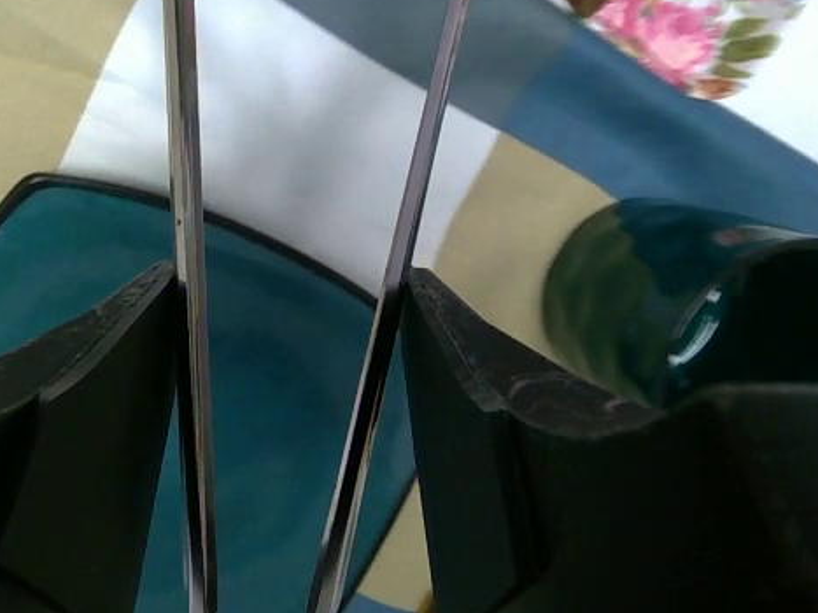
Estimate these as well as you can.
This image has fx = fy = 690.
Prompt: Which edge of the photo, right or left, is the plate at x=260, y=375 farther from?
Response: right

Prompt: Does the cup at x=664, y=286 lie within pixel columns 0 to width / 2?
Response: no

